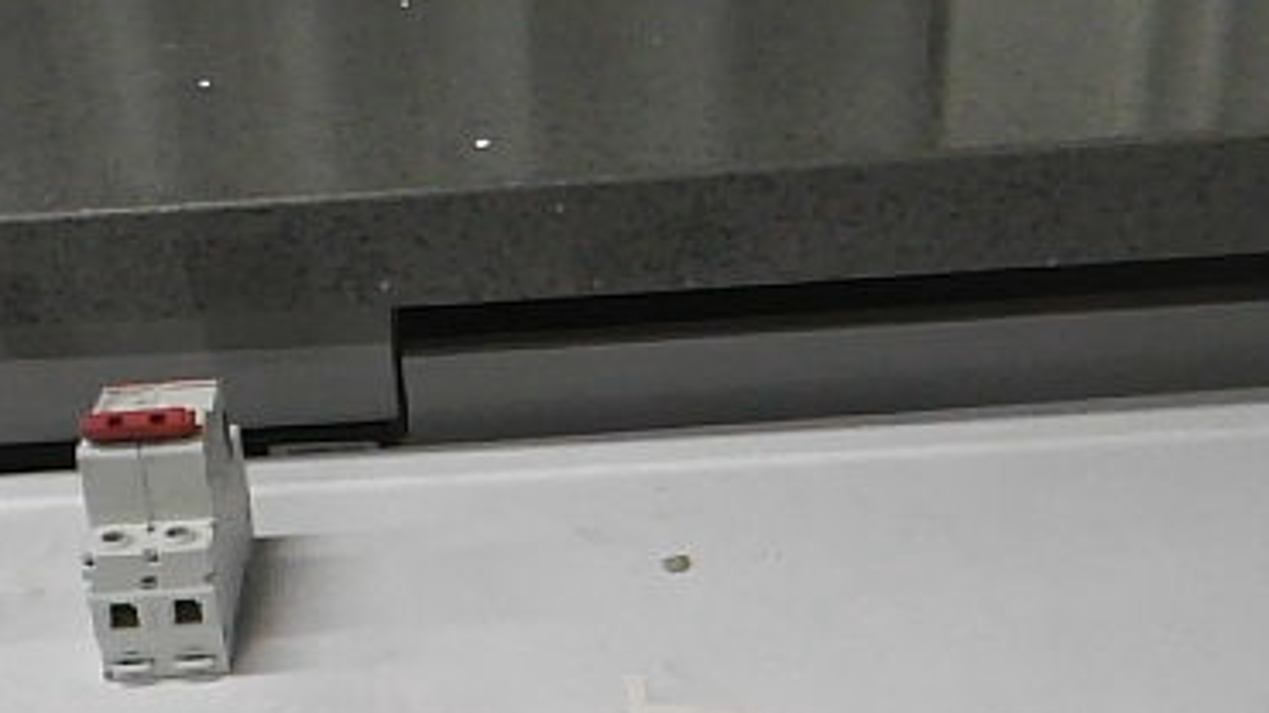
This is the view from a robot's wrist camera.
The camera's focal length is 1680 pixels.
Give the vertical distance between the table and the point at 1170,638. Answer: Its height is 0.0 centimetres.
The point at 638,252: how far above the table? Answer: It's 6.9 centimetres up.
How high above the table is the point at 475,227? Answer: It's 8.2 centimetres up.
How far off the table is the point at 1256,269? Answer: Its height is 4.1 centimetres.
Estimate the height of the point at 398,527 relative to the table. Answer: It's 0.0 centimetres up.
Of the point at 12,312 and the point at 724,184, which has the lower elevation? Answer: The point at 12,312 is lower.
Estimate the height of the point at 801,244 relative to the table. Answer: It's 6.8 centimetres up.
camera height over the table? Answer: It's 26.2 centimetres up.
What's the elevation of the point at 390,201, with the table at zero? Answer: It's 9.3 centimetres up.
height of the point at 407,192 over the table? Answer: Its height is 9.4 centimetres.
